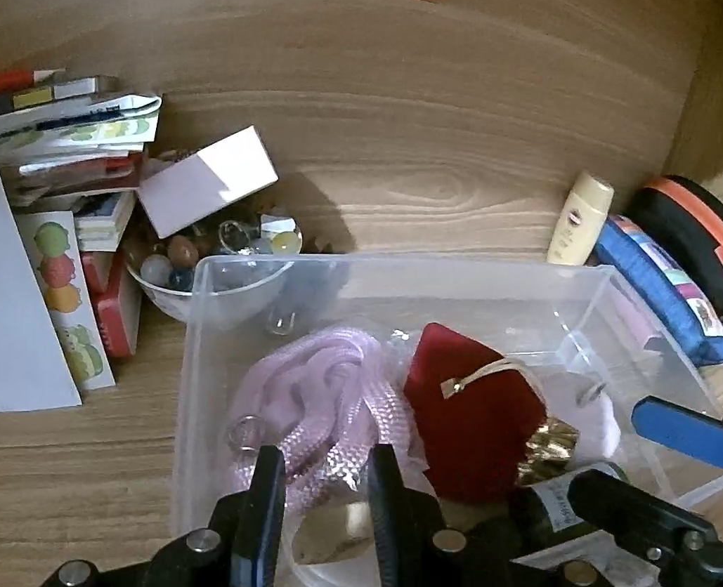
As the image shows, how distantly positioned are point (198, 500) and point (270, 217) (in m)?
0.180

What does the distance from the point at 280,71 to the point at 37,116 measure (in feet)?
0.495

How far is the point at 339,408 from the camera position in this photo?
15.6 centimetres

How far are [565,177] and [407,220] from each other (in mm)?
168

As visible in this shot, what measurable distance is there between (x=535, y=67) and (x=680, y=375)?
24.9 centimetres

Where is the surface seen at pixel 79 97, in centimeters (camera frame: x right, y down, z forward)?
(-14.0, -10.6, 17.0)

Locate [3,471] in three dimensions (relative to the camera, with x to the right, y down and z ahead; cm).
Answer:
(-18.6, 8.6, 15.2)

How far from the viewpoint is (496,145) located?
1.088ft

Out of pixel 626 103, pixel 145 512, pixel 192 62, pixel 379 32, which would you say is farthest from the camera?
pixel 626 103

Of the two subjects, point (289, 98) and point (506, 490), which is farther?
point (289, 98)

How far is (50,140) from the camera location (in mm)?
144

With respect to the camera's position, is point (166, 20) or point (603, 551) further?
point (166, 20)

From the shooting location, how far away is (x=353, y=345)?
0.652ft

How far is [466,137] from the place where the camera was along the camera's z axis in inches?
12.61

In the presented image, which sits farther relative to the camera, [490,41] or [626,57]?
[626,57]

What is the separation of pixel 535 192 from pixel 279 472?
14.05 inches

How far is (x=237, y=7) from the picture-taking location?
21.5 cm

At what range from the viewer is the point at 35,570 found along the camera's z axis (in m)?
0.121

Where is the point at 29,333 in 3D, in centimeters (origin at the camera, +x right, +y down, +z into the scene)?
(-16.0, 1.4, 16.4)

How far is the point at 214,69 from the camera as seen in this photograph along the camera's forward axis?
235mm

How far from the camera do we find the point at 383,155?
31.1 cm

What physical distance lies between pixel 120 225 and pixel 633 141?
45.0cm

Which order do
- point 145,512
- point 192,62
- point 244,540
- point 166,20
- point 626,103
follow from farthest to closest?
point 626,103 → point 192,62 → point 166,20 → point 145,512 → point 244,540
